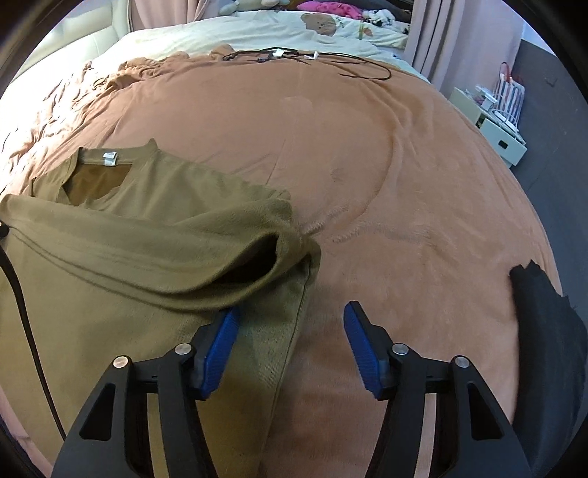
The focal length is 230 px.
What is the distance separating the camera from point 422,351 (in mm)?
177

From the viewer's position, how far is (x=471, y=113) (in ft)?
2.846

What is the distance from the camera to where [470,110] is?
0.857 m
